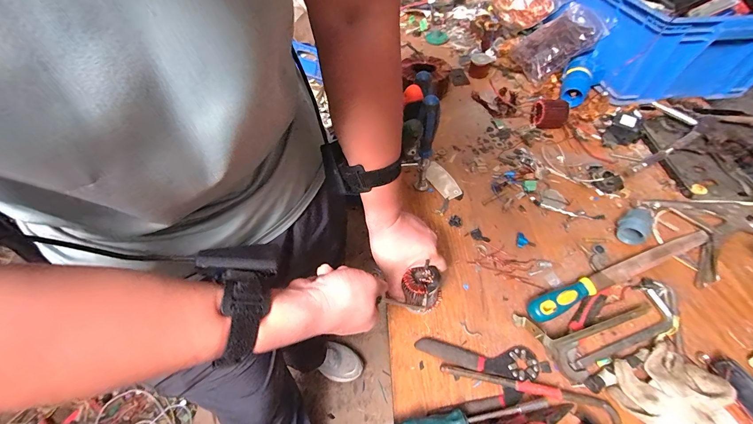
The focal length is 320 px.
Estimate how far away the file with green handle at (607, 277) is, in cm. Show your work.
Edges: (527, 315), (708, 239)
Actual size ~ 29.0 cm
Size in pixels = sqrt((708 - 527)**2 + (315 - 239)**2) = 196 px
Depth = focal length * actual size / size in pixels = 320 * 29.0 / 196 = 47.3 cm
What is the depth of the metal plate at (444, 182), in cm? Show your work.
Edges: (428, 163), (460, 198)
Actual size ~ 9.2 cm
Size in pixels = sqrt((460 - 428)**2 + (198 - 163)**2) = 47 px
Depth = focal length * actual size / size in pixels = 320 * 9.2 / 47 = 62.6 cm
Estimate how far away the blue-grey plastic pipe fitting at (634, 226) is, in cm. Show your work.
Edges: (615, 226), (652, 226)
Actual size ~ 6.1 cm
Size in pixels = 652 - 615 = 37 px
Depth = focal length * actual size / size in pixels = 320 * 6.1 / 37 = 52.8 cm
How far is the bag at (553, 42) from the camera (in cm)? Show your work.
Edges: (524, 74), (597, 14)
Actual size ~ 23.9 cm
Size in pixels = sqrt((597 - 524)**2 + (74 - 14)**2) = 94 px
Depth = focal length * actual size / size in pixels = 320 * 23.9 / 94 = 81.4 cm
